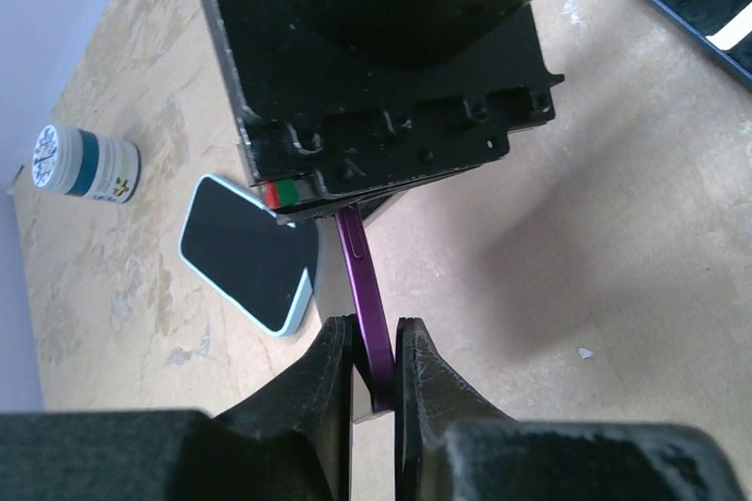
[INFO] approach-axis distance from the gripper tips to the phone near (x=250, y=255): 134 millimeters
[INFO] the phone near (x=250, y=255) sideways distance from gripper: left by 102 millimeters
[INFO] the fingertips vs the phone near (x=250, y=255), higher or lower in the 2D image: lower
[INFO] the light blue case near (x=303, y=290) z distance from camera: 293 millimeters
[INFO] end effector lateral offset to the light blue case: left by 57 millimeters
